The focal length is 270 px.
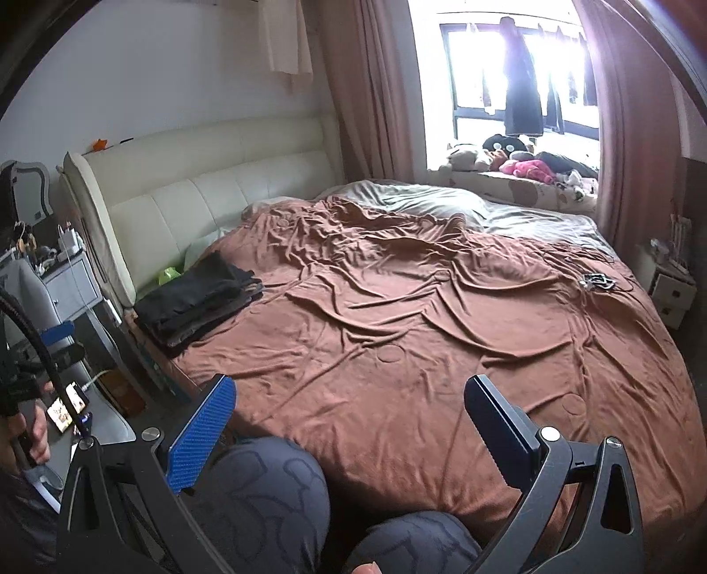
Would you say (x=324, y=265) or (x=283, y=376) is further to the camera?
(x=324, y=265)

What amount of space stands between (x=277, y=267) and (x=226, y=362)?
14.18 inches

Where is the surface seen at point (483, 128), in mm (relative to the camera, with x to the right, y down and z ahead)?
(780, -996, 1301)

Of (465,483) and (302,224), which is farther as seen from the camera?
(302,224)

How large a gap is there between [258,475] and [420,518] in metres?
0.153

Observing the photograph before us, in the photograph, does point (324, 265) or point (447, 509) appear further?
point (324, 265)

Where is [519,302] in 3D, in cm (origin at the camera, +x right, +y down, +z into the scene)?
(33.2, 1.4, 48.2)

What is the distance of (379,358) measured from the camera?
0.409 meters

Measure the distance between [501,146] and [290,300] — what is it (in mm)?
1376

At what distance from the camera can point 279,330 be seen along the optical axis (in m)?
0.497

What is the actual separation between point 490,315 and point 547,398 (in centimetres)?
20.3

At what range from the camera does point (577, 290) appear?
451 mm

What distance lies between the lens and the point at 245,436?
335 mm

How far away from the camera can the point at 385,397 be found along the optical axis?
0.344 m

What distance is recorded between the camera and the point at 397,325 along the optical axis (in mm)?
473

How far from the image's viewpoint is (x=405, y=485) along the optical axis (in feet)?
0.781

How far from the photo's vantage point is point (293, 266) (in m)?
0.743

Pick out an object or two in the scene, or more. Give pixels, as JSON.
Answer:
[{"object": "bedside table", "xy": [66, 283]}]
